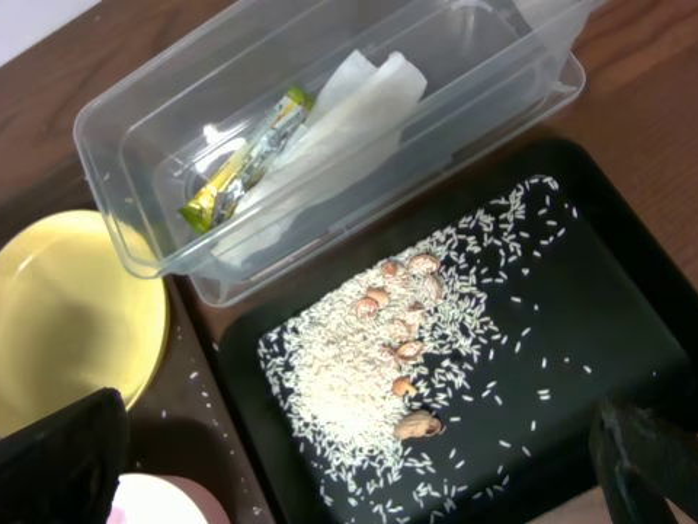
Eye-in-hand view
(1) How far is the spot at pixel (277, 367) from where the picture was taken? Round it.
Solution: ~34 centimeters
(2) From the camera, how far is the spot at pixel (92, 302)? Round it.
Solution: ~38 centimeters
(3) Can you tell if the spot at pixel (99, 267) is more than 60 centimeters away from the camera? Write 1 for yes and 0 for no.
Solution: 0
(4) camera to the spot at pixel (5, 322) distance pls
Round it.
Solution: ~40 centimeters
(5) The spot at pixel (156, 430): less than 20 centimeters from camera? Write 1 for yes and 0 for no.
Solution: 0
